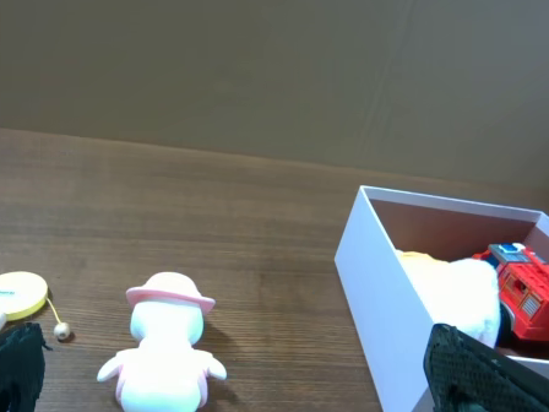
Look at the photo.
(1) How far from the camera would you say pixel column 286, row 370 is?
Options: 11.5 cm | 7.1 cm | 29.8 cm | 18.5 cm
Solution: 29.8 cm
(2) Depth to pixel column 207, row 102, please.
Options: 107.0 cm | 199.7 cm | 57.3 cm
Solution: 57.3 cm
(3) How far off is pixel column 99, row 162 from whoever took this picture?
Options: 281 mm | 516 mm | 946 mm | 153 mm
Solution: 516 mm
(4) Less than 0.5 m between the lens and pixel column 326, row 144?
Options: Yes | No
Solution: No
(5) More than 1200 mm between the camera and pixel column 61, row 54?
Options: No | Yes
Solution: No
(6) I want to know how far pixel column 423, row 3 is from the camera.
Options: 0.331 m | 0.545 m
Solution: 0.545 m
